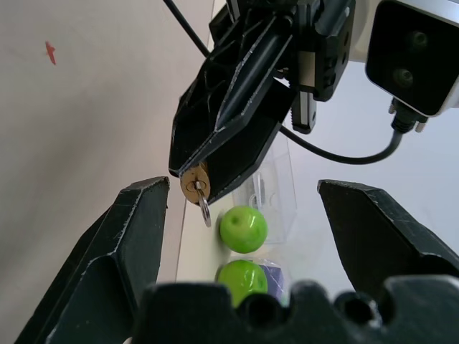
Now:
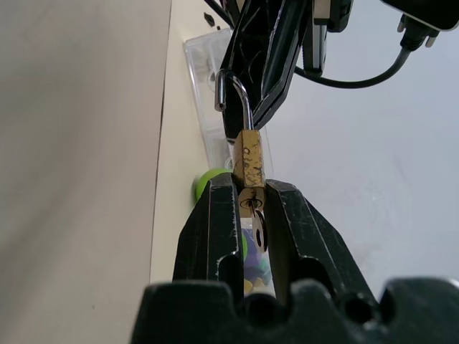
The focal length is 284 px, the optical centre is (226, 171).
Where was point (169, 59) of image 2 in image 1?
hidden
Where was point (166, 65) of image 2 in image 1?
hidden
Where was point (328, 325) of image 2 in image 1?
on the gripper
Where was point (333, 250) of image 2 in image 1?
on the gripper
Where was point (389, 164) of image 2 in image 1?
[418, 209]
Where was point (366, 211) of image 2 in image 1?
hidden
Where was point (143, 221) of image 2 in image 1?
[163, 259]
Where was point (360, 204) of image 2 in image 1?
hidden
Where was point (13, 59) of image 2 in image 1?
[62, 115]
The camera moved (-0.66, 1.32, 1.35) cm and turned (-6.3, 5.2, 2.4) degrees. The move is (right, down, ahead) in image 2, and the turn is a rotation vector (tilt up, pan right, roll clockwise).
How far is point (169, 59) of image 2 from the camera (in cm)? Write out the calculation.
In image 1: hidden, so can't triangulate
Estimated depth ≈ 41.6 cm
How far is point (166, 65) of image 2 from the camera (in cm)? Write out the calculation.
In image 1: hidden, so can't triangulate
Estimated depth ≈ 40.5 cm
